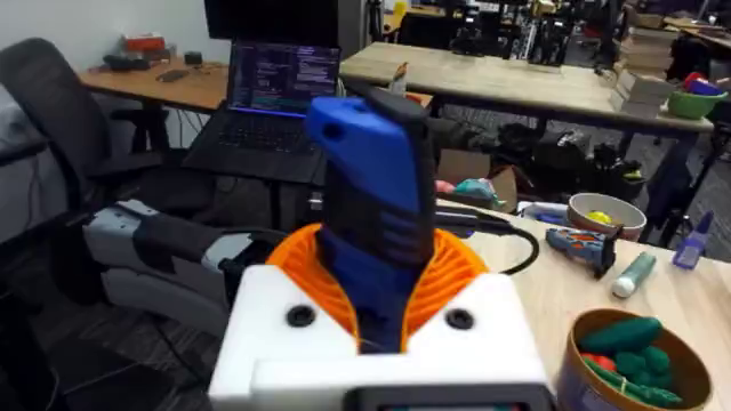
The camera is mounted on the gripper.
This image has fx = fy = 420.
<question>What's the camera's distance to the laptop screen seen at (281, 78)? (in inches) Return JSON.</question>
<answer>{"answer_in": 45}</answer>
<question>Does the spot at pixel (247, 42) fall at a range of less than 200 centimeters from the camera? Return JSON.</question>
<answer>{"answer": true}</answer>
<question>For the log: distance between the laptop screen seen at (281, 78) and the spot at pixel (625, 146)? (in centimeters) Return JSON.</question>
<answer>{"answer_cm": 233}</answer>
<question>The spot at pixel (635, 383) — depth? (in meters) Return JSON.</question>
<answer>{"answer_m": 0.47}</answer>
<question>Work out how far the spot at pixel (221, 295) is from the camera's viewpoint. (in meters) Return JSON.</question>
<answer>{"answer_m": 0.40}</answer>
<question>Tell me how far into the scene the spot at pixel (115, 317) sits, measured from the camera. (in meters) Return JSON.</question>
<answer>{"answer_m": 1.63}</answer>
